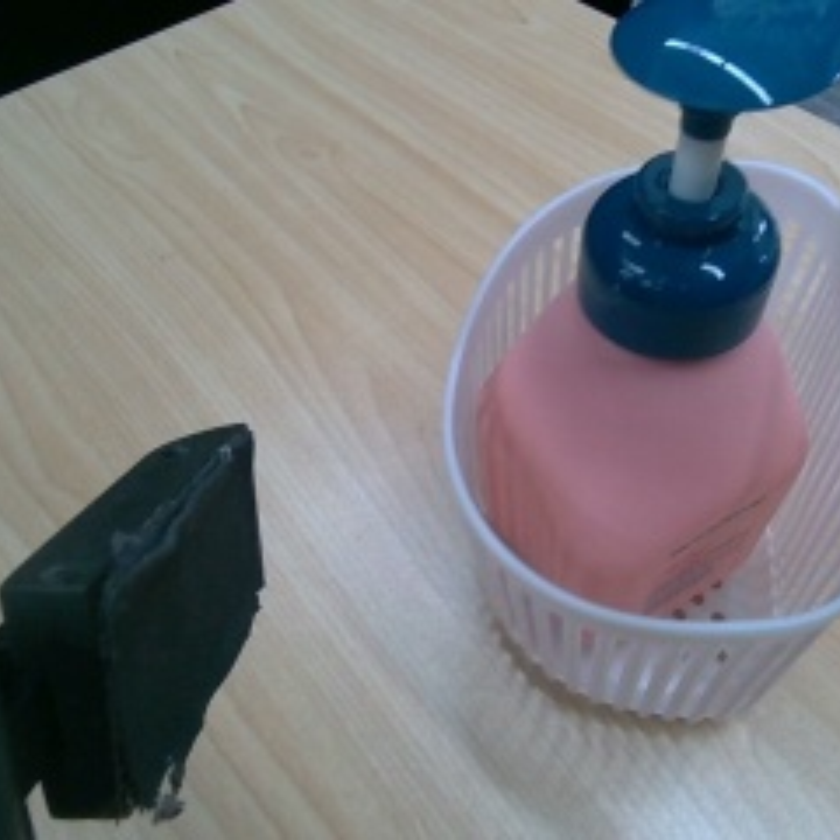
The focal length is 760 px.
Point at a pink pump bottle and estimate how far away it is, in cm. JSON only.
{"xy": [638, 414], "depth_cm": 16.0}
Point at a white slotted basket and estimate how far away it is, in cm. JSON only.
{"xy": [687, 670], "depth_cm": 17.0}
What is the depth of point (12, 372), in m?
0.299
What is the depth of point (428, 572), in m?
0.244
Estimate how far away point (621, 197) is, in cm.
14.6
